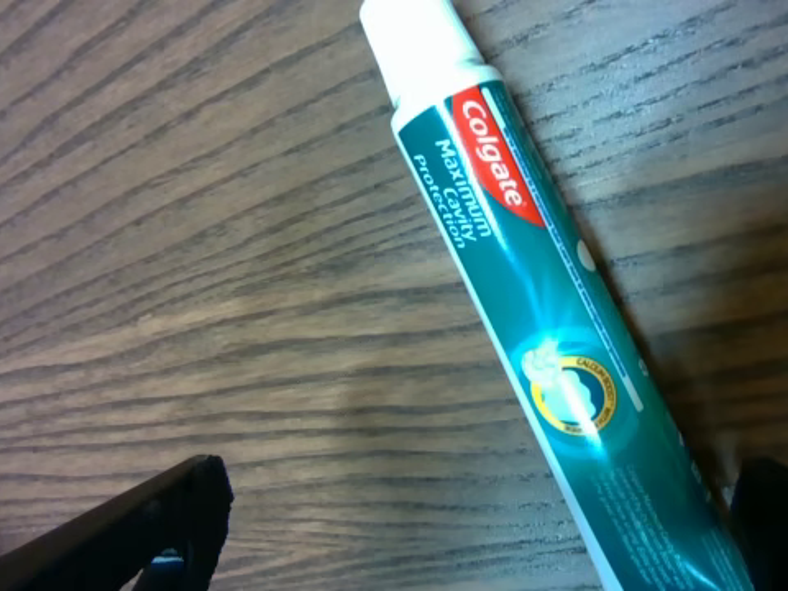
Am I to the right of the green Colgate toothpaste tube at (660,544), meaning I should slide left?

nope

